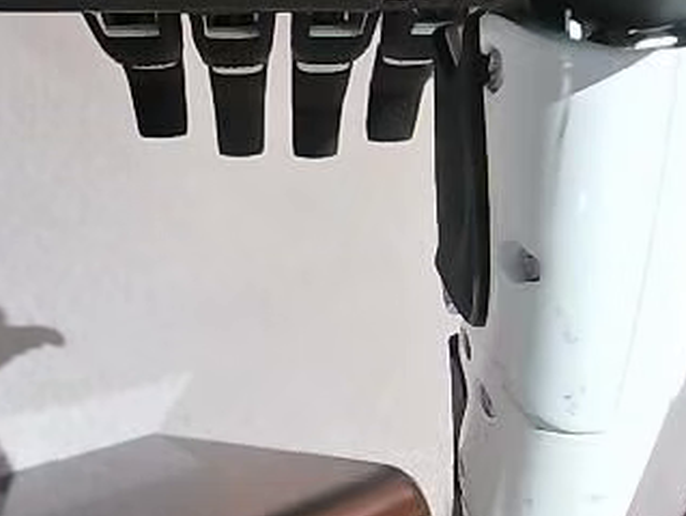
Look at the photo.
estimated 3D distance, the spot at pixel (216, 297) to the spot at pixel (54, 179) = 21.6 centimetres
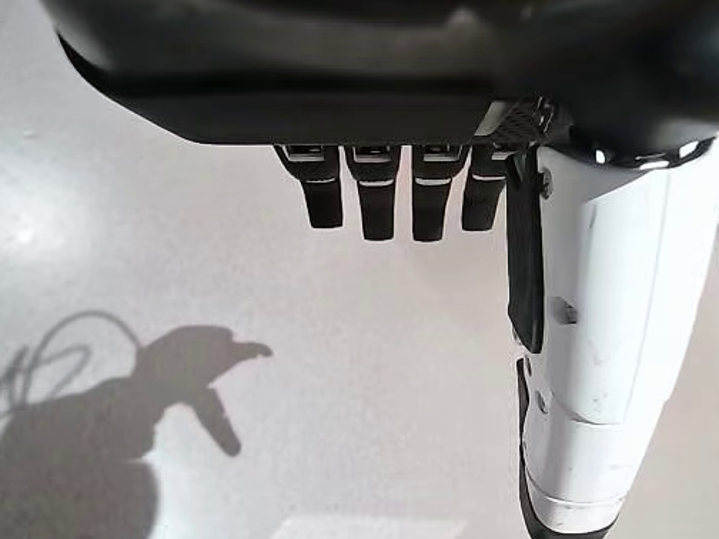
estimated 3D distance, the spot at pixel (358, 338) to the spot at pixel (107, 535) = 36.5 centimetres
